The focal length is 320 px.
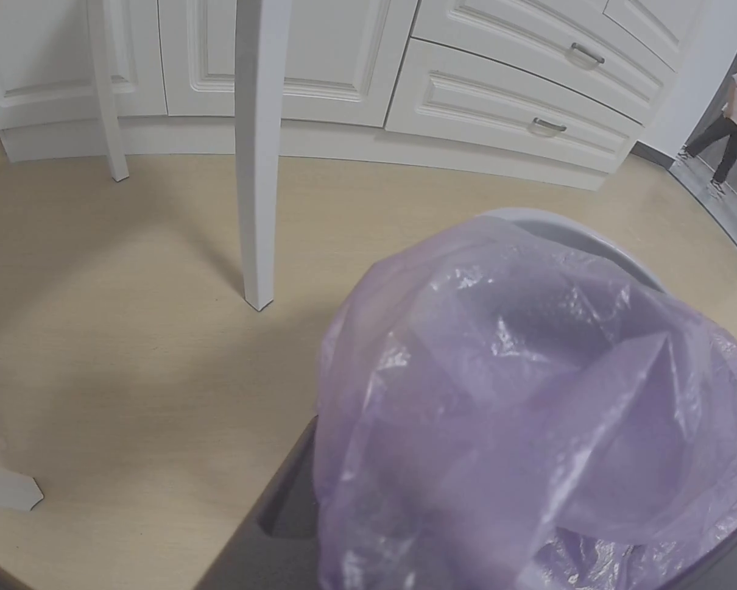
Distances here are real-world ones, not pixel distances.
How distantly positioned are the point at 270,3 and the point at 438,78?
46.6 centimetres

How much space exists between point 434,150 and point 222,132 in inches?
17.40

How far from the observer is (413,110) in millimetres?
538

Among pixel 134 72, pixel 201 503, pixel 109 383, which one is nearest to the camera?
pixel 201 503

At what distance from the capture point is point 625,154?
75.1 cm

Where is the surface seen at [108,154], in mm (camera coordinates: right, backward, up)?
(-426, -382, 220)

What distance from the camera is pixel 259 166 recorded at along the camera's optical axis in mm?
214

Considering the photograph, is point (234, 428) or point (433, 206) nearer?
point (234, 428)

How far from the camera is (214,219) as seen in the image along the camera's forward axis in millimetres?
433

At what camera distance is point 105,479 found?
0.215 metres

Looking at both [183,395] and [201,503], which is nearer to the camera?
[201,503]

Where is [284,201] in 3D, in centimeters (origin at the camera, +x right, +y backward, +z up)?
(-14.0, -49.7, 15.4)

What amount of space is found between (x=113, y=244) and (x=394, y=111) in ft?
1.729

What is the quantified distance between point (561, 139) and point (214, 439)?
90.2cm

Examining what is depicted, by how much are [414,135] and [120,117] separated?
1.874 feet

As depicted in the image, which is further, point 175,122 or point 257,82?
point 175,122

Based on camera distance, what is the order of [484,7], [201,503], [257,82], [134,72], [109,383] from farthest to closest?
[484,7], [134,72], [109,383], [201,503], [257,82]

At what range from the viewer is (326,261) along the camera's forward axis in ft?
1.447

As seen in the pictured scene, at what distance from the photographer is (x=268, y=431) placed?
0.290 metres

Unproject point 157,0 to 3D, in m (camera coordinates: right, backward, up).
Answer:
(-0.299, -0.271, 0.415)

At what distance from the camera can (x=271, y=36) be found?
14.3 cm

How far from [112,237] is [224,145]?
273 millimetres

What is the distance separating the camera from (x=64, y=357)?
0.847ft
